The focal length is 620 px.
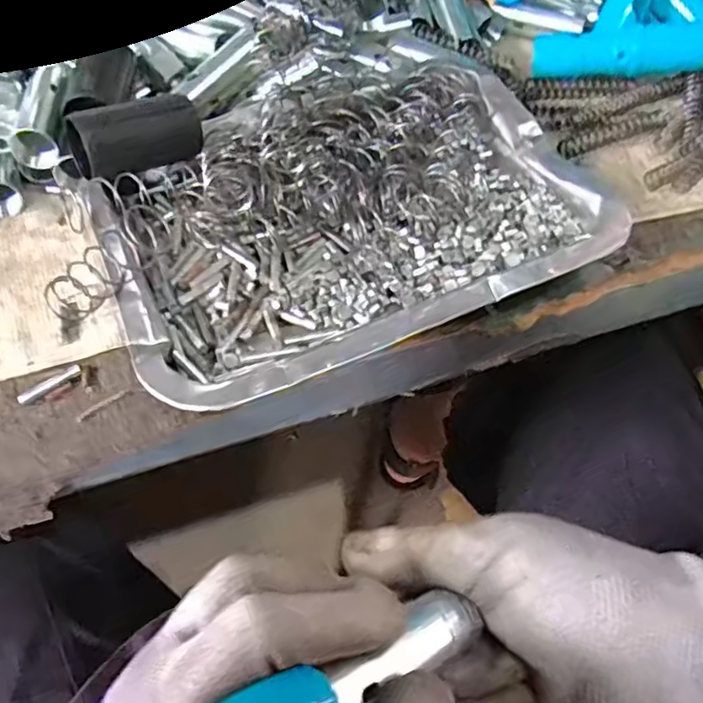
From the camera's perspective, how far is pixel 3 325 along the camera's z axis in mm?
312

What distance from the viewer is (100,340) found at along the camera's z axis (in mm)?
308

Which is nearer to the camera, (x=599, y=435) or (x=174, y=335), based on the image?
(x=174, y=335)

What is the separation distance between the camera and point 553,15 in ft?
1.481

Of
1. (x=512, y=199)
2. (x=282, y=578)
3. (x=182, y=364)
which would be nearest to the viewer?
(x=282, y=578)

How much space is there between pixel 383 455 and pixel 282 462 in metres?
0.139

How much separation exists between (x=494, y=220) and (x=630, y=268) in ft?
0.267

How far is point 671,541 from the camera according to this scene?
0.369 meters

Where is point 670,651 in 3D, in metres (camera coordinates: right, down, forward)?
(0.110, 0.103, 0.215)

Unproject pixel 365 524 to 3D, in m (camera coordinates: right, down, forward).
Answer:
(0.019, 0.241, 0.869)

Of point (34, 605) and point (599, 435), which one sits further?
point (599, 435)

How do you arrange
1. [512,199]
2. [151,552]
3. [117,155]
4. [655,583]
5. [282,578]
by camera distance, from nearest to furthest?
1. [282,578]
2. [655,583]
3. [117,155]
4. [512,199]
5. [151,552]

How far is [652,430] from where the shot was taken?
40.0 cm

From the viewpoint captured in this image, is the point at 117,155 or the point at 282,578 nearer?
the point at 282,578

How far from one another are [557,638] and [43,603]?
10.72 inches

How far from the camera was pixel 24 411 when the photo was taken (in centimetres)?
28.6

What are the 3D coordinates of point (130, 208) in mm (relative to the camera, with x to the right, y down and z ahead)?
(-115, -74, 325)

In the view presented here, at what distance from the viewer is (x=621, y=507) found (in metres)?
0.389

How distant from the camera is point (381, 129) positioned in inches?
14.12

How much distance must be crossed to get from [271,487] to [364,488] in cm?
13.0

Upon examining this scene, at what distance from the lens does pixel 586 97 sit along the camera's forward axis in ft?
1.411

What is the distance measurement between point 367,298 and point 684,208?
0.203 metres

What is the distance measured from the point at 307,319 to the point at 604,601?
17.8cm
